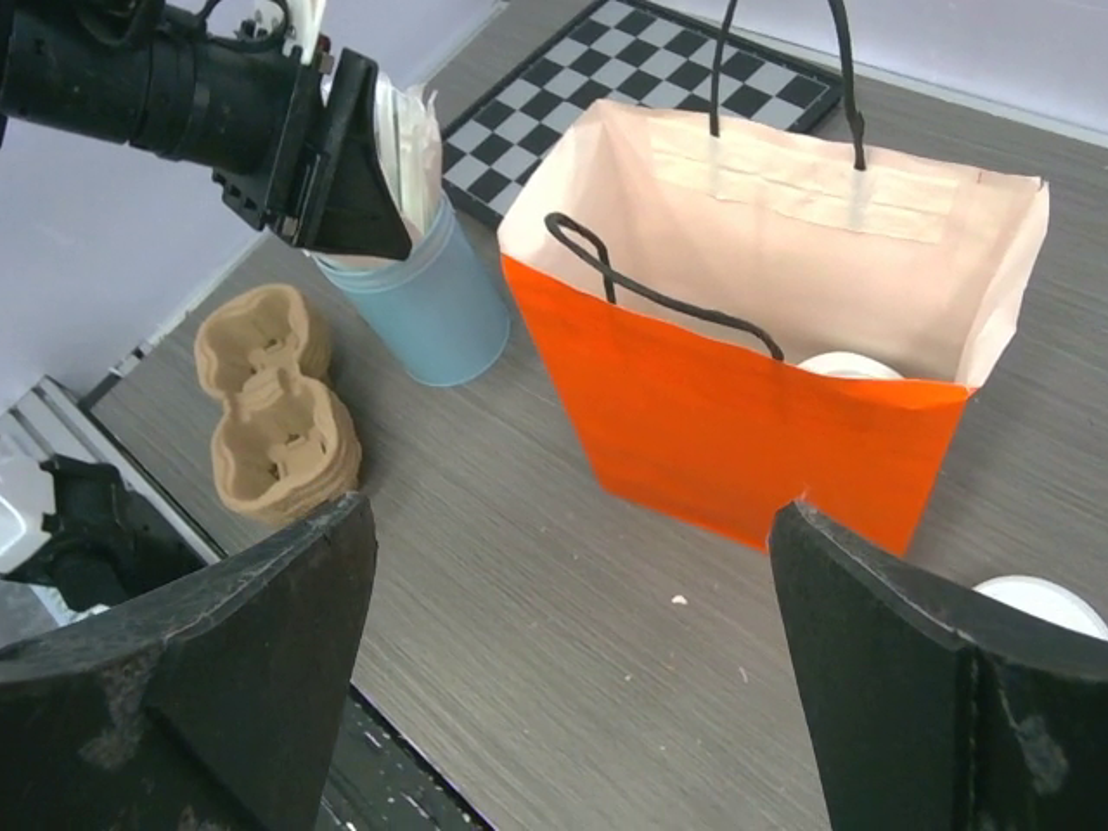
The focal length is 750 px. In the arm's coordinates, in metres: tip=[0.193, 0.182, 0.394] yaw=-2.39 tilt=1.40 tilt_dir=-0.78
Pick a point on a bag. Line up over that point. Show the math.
Bag: pixel (792, 246)
Going straight down, the gripper lands at: (714, 746)
Offset right in the image ≈ 0.076 m
Offset up in the image ≈ 0.225 m
Image right, in the arm's axes = (cos(yaw), sin(yaw)) = (cos(-2.39), sin(-2.39)) = (-0.731, -0.683)
Image up, in the arm's axes = (-sin(yaw), cos(yaw)) = (0.683, -0.731)
Move = offset right × image right + offset up × image up = 0.076 × (-0.731, -0.683) + 0.225 × (0.683, -0.731) = (0.098, -0.216) m
New position = tip + move = (0.193, 0.182) + (0.098, -0.216) = (0.291, -0.034) m
Length of the move = √(0.098² + (-0.216)²) = 0.237 m
Lined up already (within 0.02 m)? 0.237 ≥ 0.02, so no
